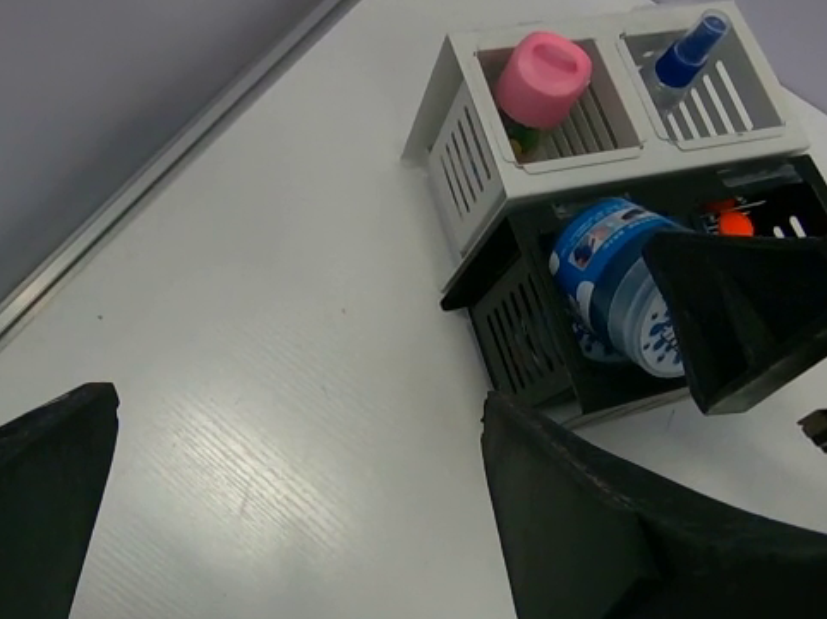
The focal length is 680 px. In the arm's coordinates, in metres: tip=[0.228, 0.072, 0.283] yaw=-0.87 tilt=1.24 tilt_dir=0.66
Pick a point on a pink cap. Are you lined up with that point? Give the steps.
Pink cap: pixel (546, 78)
Going straight down, the gripper lands at: (254, 512)
Error right in the image: about 0.135 m
Error up in the image: about 0.204 m
Image right, in the arm's axes = (cos(yaw), sin(yaw)) = (cos(-0.87), sin(-0.87)) = (0.645, -0.764)
Image up, in the arm's axes = (-sin(yaw), cos(yaw)) = (0.764, 0.645)
Move = error right * image right + error up * image up = 0.135 * (0.645, -0.764) + 0.204 * (0.764, 0.645) = (0.243, 0.028) m
New position = tip + move = (0.228, 0.072) + (0.243, 0.028) = (0.471, 0.100) m
Length of the move = sqrt(0.243^2 + 0.028^2) = 0.245 m
Lined up (within 0.02 m)? 0.245 >= 0.02, so no
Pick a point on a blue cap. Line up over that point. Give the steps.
Blue cap: pixel (683, 60)
Going straight down, the gripper lands at: (254, 512)
Error right in the image: about 0.229 m
Error up in the image: about 0.240 m
Image right, in the arm's axes = (cos(yaw), sin(yaw)) = (cos(-0.87), sin(-0.87)) = (0.645, -0.764)
Image up, in the arm's axes = (-sin(yaw), cos(yaw)) = (0.764, 0.645)
Move = error right * image right + error up * image up = 0.229 * (0.645, -0.764) + 0.240 * (0.764, 0.645) = (0.331, -0.020) m
New position = tip + move = (0.228, 0.072) + (0.331, -0.020) = (0.559, 0.052) m
Length of the move = sqrt(0.331^2 + (-0.020)^2) = 0.332 m
Lined up before the move (within 0.02 m)? 0.332 >= 0.02, so no
